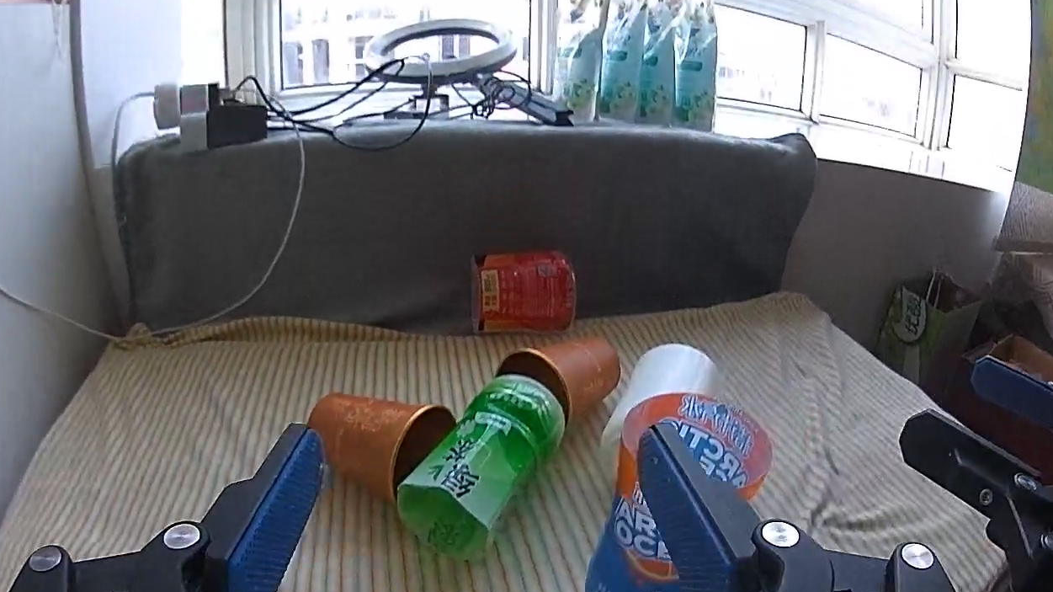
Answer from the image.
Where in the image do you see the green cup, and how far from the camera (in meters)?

487,466, 0.281 m

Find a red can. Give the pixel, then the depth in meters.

523,290, 0.497 m

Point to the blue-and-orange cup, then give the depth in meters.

639,563, 0.197 m

